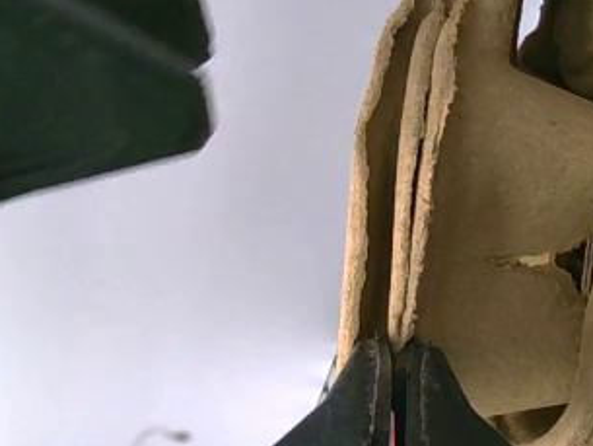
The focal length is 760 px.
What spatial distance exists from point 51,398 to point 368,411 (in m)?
0.45

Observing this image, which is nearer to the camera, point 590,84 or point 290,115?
point 590,84

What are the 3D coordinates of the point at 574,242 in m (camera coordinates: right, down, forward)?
(0.051, 0.003, 0.136)

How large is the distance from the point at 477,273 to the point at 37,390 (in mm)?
433

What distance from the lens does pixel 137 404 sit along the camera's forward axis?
0.53 m

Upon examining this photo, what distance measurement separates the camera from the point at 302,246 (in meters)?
0.46

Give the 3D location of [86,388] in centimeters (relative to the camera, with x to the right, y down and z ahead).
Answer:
(-13.4, 10.8, 51.4)

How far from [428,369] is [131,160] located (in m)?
0.06

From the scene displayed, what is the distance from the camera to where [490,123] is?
0.423 ft

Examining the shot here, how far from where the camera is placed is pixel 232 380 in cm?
52.8

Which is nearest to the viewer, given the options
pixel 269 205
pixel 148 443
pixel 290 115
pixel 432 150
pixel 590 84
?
pixel 432 150

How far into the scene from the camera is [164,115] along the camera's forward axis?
11.6cm

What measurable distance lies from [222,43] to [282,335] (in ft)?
0.68

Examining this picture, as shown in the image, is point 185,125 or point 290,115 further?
point 290,115

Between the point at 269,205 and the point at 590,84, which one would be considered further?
the point at 269,205

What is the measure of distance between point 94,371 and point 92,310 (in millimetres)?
53

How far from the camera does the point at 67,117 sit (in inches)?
4.44

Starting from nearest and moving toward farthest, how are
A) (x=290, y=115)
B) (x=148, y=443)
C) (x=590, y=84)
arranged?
(x=590, y=84) < (x=290, y=115) < (x=148, y=443)

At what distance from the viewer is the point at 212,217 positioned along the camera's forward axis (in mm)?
442

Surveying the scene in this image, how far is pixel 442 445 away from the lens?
3.56 inches

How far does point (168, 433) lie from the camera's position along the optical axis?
55.2cm

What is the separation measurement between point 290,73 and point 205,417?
0.27 metres

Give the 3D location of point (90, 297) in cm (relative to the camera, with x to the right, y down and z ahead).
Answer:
(-11.9, 4.4, 46.7)
